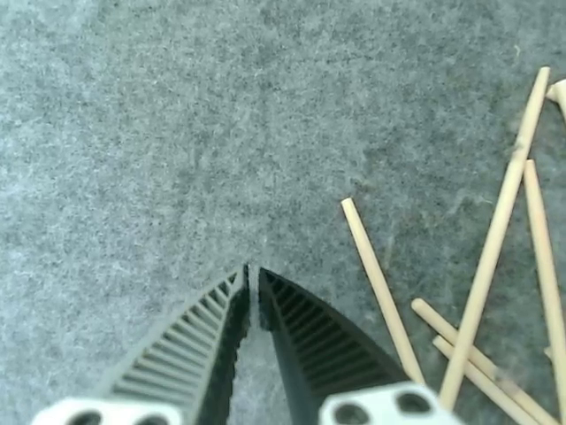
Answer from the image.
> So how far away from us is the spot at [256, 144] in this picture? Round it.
Approx. 16 centimetres
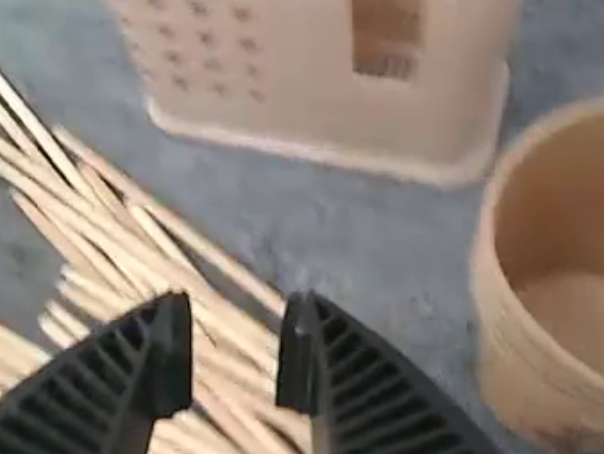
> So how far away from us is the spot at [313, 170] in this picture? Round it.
Approx. 32 centimetres
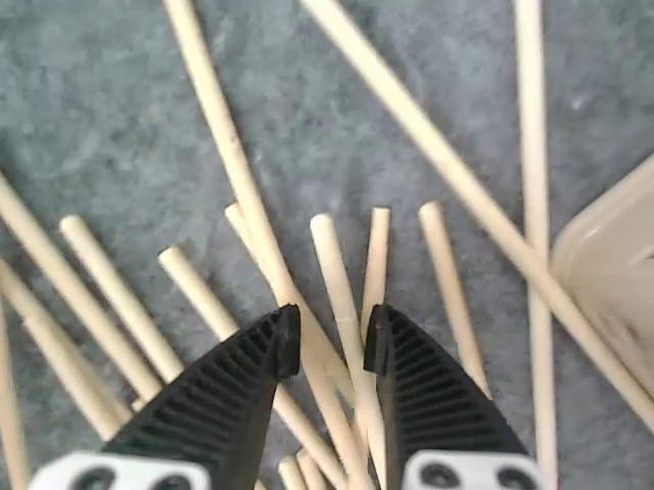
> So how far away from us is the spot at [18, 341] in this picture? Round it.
Approx. 13 centimetres
